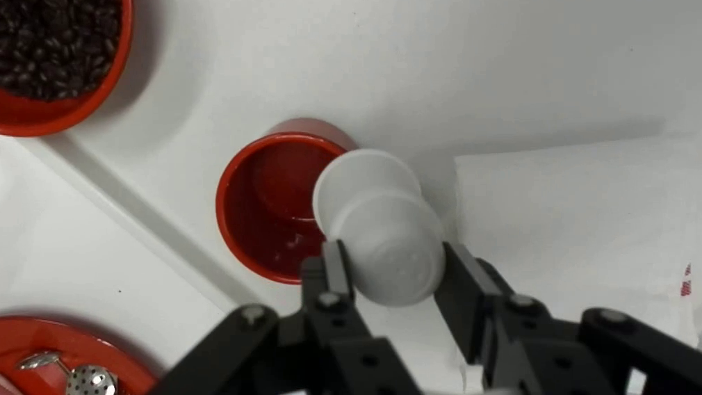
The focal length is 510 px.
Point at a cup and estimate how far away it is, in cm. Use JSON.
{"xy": [372, 212], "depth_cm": 16.5}
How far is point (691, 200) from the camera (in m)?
0.311
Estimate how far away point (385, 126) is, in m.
0.340
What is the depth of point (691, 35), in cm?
30.3
